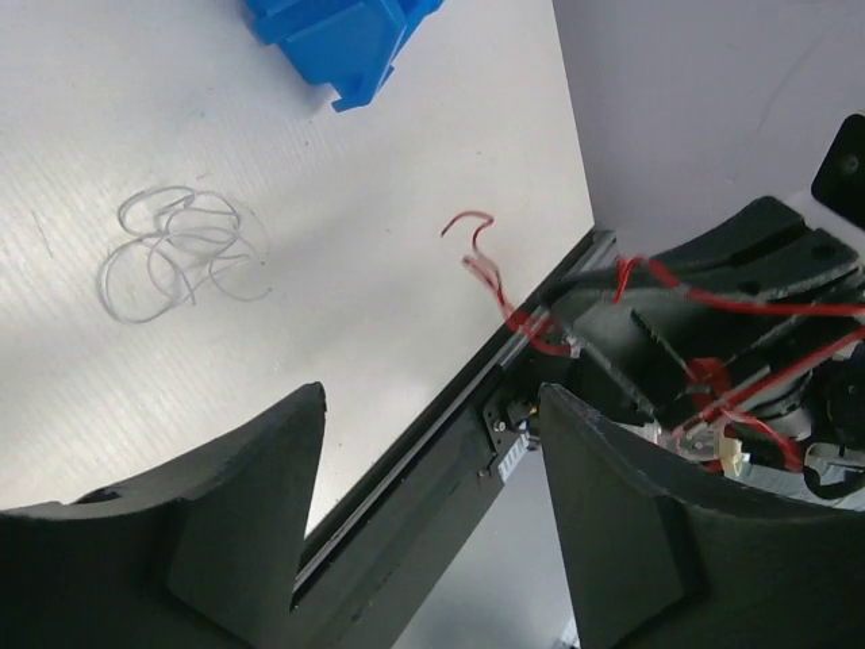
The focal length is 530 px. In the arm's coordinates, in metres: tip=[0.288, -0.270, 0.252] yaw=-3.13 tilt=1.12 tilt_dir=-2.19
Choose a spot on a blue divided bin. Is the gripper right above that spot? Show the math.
Blue divided bin: pixel (343, 43)
Going straight down, the gripper lands at: (114, 343)
Error right in the picture ≈ 0.111 m
Error up in the picture ≈ 0.182 m
Picture right, in the arm's axes = (cos(yaw), sin(yaw)) = (cos(-3.13), sin(-3.13)) = (-1.000, -0.012)
Picture up, in the arm's axes = (-sin(yaw), cos(yaw)) = (0.012, -1.000)
Move = error right × picture right + error up × picture up = 0.111 × (-1.000, -0.012) + 0.182 × (0.012, -1.000) = (-0.109, -0.183) m
New position = tip + move = (0.288, -0.270) + (-0.109, -0.183) = (0.179, -0.453) m
Distance to move = √((-0.109)² + (-0.183)²) = 0.213 m
Lined up (within 0.02 m)? 0.213 ≥ 0.02, so no
